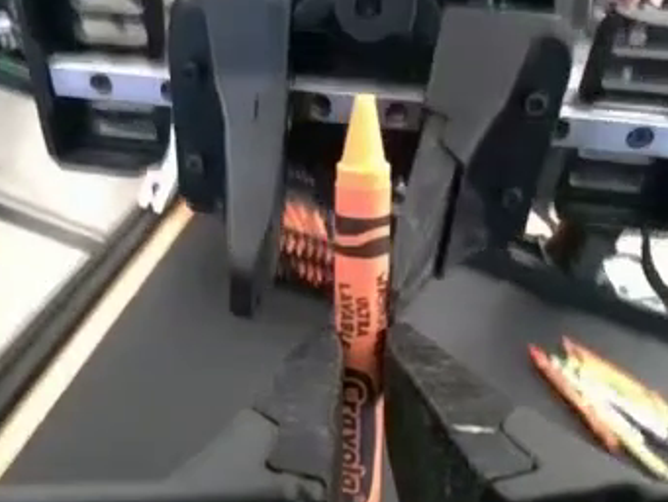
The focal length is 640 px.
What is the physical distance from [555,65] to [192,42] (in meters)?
0.082

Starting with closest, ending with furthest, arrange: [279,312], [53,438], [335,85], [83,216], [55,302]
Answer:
[335,85] < [53,438] < [55,302] < [279,312] < [83,216]

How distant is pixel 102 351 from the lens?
0.349 meters

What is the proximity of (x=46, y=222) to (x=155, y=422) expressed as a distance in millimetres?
1560

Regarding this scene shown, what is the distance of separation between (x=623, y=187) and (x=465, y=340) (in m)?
0.313

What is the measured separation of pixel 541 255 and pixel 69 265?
1320 mm

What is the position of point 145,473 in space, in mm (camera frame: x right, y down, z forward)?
(-89, 105, 296)

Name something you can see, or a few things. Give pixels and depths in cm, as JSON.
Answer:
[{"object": "orange crayon", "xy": [355, 297], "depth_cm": 10.3}]

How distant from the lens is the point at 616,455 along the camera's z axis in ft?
1.409

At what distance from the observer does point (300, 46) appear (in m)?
0.165

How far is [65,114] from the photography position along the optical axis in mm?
182

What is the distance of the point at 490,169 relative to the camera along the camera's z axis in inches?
6.08

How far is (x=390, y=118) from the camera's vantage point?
6.37 inches

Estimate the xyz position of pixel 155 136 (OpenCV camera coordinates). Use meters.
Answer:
(-0.054, -0.034, 0.189)

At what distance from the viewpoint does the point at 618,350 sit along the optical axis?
1.802ft

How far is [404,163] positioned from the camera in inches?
6.71

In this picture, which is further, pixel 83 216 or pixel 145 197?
pixel 83 216

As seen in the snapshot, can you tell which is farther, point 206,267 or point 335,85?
point 206,267
